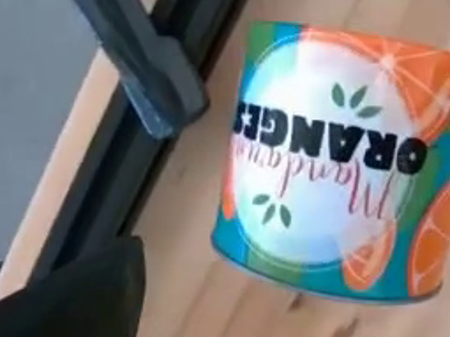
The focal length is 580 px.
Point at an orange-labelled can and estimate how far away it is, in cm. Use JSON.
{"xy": [346, 168], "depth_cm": 12.9}
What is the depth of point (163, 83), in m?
0.172
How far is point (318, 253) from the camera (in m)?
0.132
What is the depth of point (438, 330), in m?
0.198
